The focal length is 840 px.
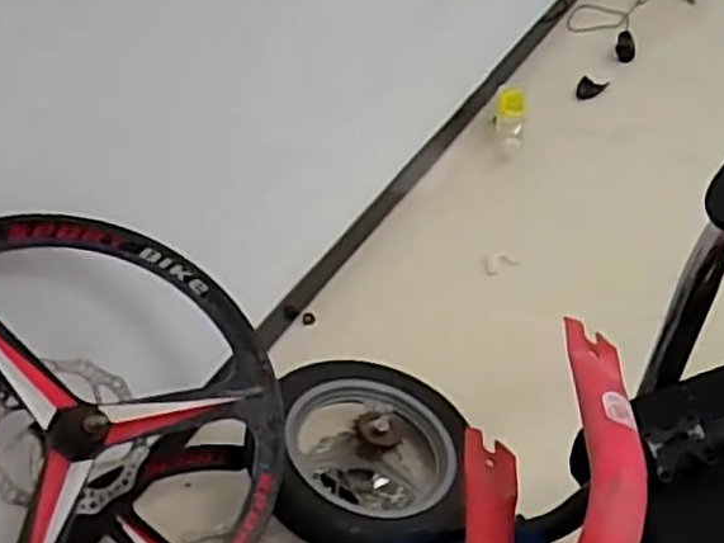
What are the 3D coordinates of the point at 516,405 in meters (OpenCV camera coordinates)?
(0.246, 0.213, 1.310)

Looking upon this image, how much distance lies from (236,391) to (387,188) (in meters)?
0.61

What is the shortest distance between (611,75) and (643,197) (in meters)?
0.49

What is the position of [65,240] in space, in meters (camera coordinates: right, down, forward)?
(-0.286, -0.027, 0.892)

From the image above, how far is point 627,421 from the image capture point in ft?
1.23

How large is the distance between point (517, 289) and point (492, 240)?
9.5cm

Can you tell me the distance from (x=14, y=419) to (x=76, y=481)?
3.44 inches

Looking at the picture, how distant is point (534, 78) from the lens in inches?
69.39

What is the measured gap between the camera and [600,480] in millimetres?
339

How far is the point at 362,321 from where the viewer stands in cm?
138.0

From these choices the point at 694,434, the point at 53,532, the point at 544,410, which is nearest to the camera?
the point at 694,434

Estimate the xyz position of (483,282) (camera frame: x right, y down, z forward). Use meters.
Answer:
(0.200, 0.018, 1.369)

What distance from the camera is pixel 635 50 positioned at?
1750 millimetres

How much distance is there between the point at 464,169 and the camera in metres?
1.55

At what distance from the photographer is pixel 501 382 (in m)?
1.32

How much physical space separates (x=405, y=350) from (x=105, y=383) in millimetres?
561

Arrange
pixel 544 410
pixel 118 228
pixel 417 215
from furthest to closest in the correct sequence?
pixel 417 215, pixel 544 410, pixel 118 228

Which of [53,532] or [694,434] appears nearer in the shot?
[694,434]

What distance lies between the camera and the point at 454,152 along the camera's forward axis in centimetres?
162.0

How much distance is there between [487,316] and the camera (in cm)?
135.6

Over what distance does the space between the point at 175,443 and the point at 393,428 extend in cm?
26.7

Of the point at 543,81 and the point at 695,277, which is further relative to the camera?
the point at 543,81
